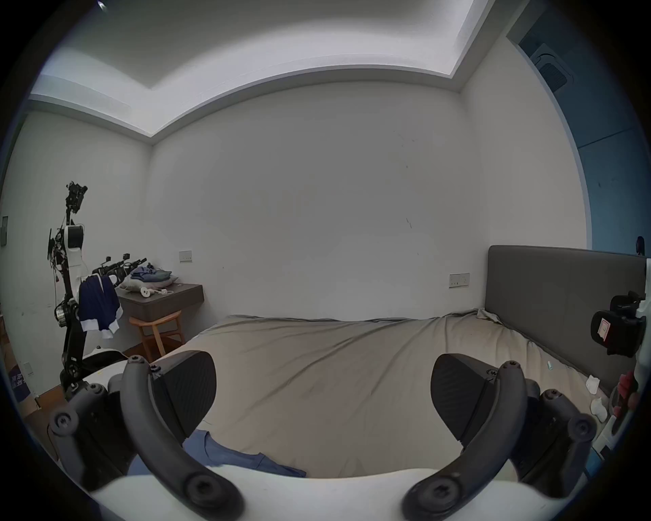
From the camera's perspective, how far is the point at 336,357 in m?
0.837

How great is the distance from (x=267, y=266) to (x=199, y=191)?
0.928 meters

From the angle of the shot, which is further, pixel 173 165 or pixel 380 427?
pixel 173 165

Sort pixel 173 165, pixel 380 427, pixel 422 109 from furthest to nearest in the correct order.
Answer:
pixel 173 165 > pixel 422 109 > pixel 380 427

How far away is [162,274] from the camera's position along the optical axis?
1261 millimetres

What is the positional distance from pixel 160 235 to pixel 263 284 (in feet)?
4.247

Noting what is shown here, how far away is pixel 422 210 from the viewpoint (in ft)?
3.816

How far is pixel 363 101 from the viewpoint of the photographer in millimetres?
1122

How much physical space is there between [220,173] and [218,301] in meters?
1.060

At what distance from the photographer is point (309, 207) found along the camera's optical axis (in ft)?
4.143

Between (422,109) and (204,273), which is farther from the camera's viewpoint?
(204,273)

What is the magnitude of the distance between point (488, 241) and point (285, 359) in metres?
1.556

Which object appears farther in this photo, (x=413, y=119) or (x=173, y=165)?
(x=173, y=165)

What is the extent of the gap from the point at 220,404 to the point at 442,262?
1.446 meters

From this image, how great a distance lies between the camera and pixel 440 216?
1.148 metres

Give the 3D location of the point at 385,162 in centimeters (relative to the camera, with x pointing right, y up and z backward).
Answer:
(40.6, 67.0, -116.3)

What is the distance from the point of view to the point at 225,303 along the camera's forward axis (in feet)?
4.664

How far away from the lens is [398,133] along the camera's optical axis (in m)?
1.123

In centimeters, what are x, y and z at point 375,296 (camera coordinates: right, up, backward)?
(33.7, -23.7, -126.1)

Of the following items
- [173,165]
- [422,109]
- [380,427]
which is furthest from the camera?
[173,165]

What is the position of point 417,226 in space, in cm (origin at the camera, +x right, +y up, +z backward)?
(61.2, 22.9, -117.9)

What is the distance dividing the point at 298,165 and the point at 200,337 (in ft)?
4.326

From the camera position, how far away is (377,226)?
121.6 centimetres
